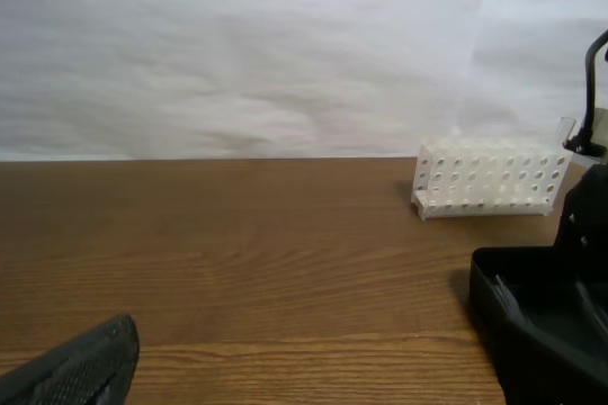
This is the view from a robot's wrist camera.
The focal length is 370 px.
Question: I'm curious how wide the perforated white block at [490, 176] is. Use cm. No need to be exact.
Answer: Around 10 cm, I'd say.

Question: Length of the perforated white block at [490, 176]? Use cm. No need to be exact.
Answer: Probably 19 cm.

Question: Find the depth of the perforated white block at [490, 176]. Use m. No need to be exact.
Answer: Close to 0.45 m.

